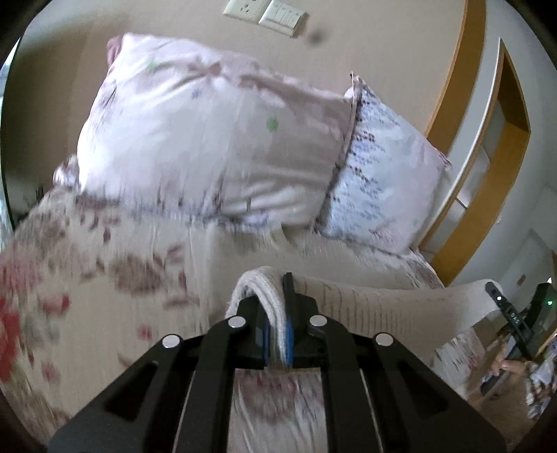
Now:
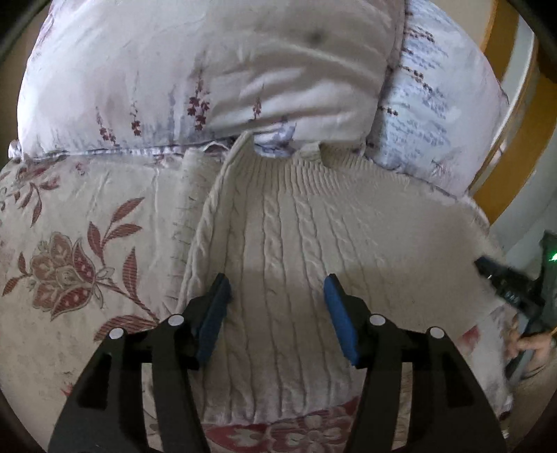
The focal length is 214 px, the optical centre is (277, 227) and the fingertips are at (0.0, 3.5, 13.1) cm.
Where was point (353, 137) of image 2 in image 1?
[303, 220]
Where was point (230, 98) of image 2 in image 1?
[235, 196]
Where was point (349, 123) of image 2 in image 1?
[301, 212]
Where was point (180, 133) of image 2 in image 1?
[205, 211]
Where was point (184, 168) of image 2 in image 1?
[209, 232]
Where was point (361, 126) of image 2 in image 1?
[310, 212]
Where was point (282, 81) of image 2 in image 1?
[263, 189]
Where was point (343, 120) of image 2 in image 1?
[297, 210]
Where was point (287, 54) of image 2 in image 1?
[267, 174]
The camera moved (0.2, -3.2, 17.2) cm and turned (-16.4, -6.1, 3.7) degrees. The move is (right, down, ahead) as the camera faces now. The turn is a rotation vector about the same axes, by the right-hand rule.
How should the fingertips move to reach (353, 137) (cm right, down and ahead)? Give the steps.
In image 1: (303, 220)
Lens distortion: too large to triangulate
Estimated depth ≈ 23.4 cm
Right of the camera ≈ 9.3 cm
Down from the camera ≈ -11.0 cm
Offset = (right, down, depth) − fingertips = (9.3, -11.0, 23.4) − (0.0, 3.5, 13.1) = (9.3, -14.5, 10.3) cm
Between the fingers? no
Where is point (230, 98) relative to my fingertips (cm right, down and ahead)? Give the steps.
In image 1: (235, 196)
Lens distortion: too large to triangulate
Estimated depth ≈ 16.5 cm
Right of the camera ≈ -4.3 cm
Down from the camera ≈ -11.7 cm
Offset = (right, down, depth) − fingertips = (-4.3, -11.7, 16.5) − (0.0, 3.5, 13.1) = (-4.3, -15.2, 3.4) cm
Between the fingers? no
